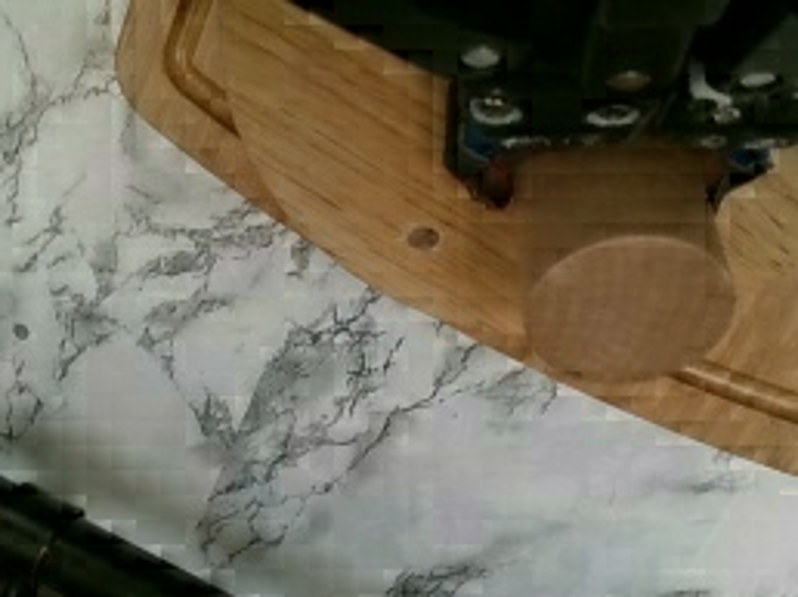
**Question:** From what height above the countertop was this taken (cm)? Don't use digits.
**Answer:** thirty-one centimetres

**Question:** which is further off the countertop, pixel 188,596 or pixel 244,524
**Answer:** pixel 188,596

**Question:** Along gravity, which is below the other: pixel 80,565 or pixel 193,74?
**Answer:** pixel 193,74

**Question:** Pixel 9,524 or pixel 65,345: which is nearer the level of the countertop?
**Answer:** pixel 65,345

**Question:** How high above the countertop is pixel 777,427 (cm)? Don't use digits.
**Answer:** two centimetres

